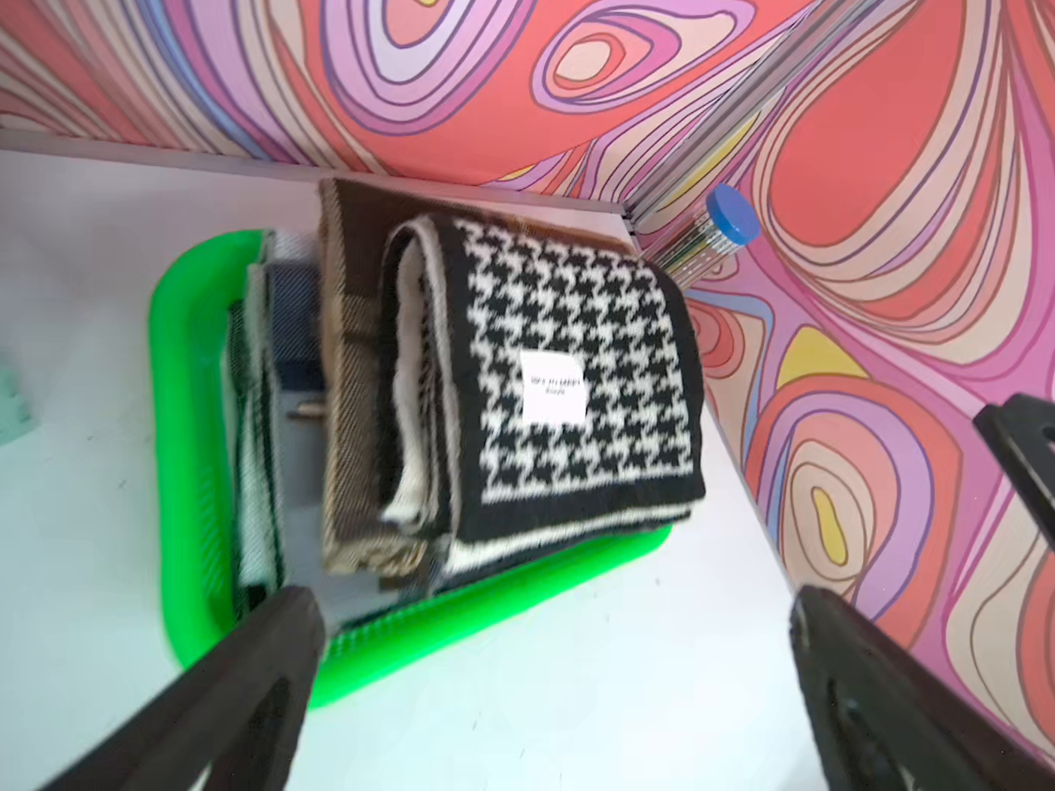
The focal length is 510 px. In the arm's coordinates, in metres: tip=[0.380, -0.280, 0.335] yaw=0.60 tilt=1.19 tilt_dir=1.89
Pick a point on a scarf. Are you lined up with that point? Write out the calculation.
Scarf: pixel (554, 372)
Going straight down, the gripper lands at: (259, 692)
Error right in the picture ≈ 0.093 m
Error up in the picture ≈ 0.150 m
Picture right, in the arm's axes = (cos(yaw), sin(yaw)) = (cos(0.60), sin(0.60)) = (0.825, 0.565)
Picture up, in the arm's axes = (-sin(yaw), cos(yaw)) = (-0.565, 0.825)
Move = error right · picture right + error up · picture up = 0.093 · (0.825, 0.565) + 0.150 · (-0.565, 0.825) = (-0.008, 0.176) m
New position = tip + move = (0.380, -0.280) + (-0.008, 0.176) = (0.372, -0.104) m
Length of the move = √((-0.008)² + 0.176²) = 0.176 m
Lined up (within 0.02 m)? 0.176 ≥ 0.02, so no
